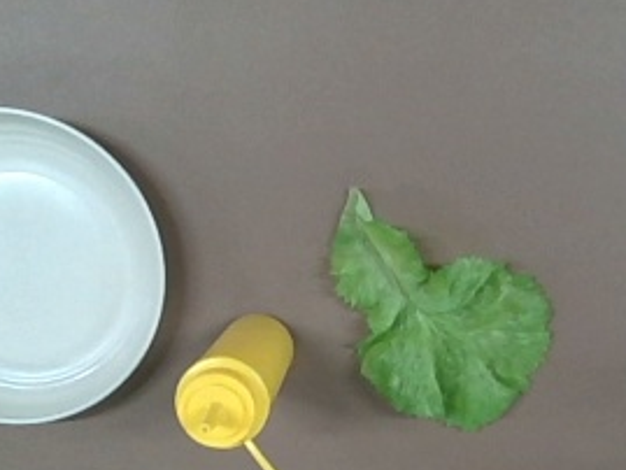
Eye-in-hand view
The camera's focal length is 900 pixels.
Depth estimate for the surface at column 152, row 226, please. It's 55.7 centimeters away.
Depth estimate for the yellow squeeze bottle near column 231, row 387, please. It's 44.0 centimeters away.
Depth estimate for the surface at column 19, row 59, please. It's 58.1 centimeters away.
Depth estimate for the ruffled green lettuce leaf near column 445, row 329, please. It's 56.4 centimeters away.
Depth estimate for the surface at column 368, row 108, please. It's 56.7 centimeters away.
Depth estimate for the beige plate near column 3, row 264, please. It's 59.0 centimeters away.
